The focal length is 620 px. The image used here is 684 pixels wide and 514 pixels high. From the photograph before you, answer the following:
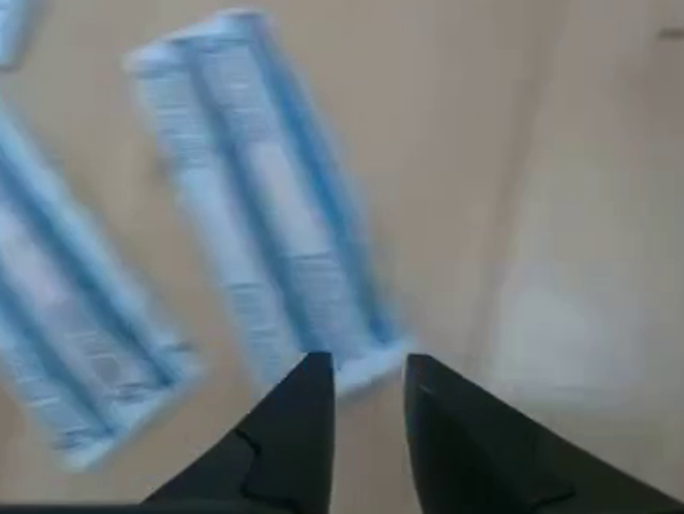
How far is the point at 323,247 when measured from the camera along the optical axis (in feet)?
0.437

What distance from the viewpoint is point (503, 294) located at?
0.132 m

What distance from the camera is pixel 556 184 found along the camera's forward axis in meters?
0.137

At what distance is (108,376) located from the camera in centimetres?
12.7

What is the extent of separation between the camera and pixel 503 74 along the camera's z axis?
141 mm

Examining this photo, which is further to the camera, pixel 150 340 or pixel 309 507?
pixel 150 340

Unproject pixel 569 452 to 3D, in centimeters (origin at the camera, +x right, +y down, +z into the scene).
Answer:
(2.6, 2.2, 7.0)

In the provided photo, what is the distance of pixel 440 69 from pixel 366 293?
5.4 centimetres

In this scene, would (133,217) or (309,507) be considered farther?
(133,217)

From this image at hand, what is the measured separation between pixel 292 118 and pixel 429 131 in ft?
0.100

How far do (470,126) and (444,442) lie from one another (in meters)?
0.079

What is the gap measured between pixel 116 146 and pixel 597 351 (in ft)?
0.372

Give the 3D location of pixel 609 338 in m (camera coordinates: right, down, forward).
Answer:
(0.056, 0.017, 0.131)

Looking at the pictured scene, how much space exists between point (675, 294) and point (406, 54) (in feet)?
0.256

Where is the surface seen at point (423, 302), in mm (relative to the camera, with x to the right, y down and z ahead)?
(17, 10, 131)

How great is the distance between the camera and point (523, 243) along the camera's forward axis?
0.440ft

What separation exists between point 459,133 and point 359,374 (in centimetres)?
5.7

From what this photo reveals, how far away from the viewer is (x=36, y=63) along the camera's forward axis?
5.53 inches

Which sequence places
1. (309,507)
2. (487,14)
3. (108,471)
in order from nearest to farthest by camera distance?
(309,507), (108,471), (487,14)

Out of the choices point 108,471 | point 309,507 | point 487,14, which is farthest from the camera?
point 487,14

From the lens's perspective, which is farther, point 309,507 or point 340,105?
point 340,105

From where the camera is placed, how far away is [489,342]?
13.0cm

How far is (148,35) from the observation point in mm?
142
